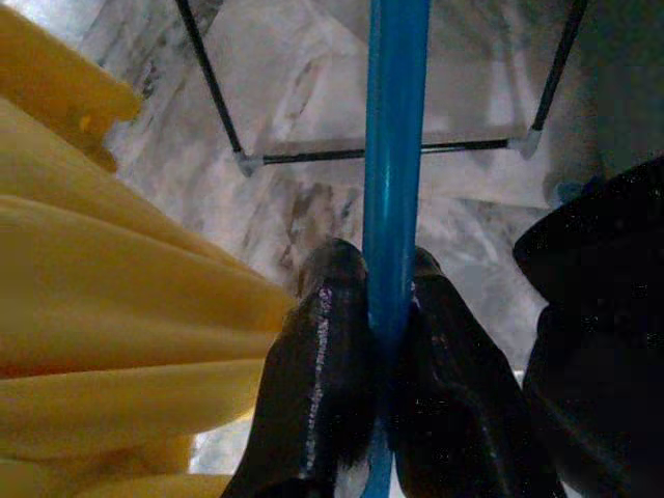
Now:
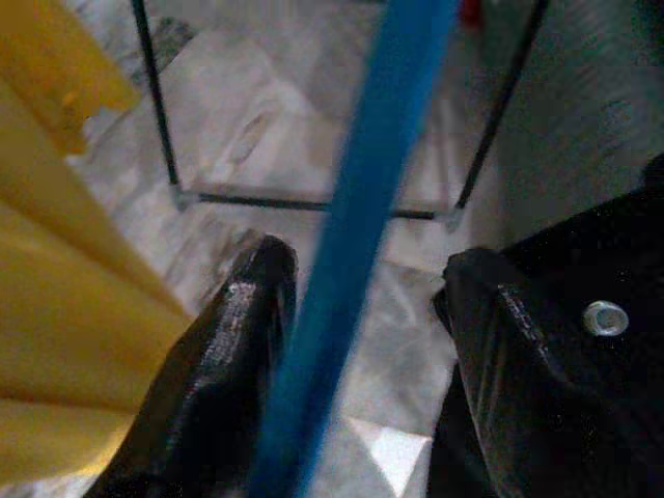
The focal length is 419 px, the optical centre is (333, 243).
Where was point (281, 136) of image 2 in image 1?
[333, 82]
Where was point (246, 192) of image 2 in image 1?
[307, 147]
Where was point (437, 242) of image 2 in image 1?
[513, 170]
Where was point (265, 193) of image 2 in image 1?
[325, 145]
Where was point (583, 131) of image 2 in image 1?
out of view
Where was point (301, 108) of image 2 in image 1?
[350, 46]
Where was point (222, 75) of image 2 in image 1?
[264, 27]
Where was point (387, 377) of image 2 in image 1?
hidden
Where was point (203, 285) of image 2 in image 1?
[280, 244]
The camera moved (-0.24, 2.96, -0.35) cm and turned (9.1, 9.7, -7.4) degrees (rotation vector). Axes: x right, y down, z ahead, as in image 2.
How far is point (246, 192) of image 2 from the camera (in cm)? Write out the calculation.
In image 1: (307, 147)
Lens distortion: small
Corrected for the turn = (307, 147) rotated by (-9.1, -9.7, 7.4) degrees = (244, 207)
Shift in y = 207 - 192 = 15 px
Pixels from centre = 207 - 243 = -36 px
Depth = (focal length * move down - pixels from centre * move ahead) / shift = (419 * 2.96 - (-36) * (-0.35)) / 15 = (1240.24 - 12.6) / 15 = 1227.64 / 15 = 81.8 cm
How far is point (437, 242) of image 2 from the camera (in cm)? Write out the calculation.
In image 1: (513, 170)
Lens distortion: small
Corrected for the turn = (513, 170) rotated by (-9.1, -9.7, 7.4) degrees = (436, 257)
Shift in y = 257 - 242 = 15 px
Pixels from centre = 257 - 243 = 14 px
Depth = (focal length * move down - pixels from centre * move ahead) / shift = (419 * 2.96 - 14 * (-0.35)) / 15 = (1240.24 - (-4.9)) / 15 = 1245.14 / 15 = 83.0 cm
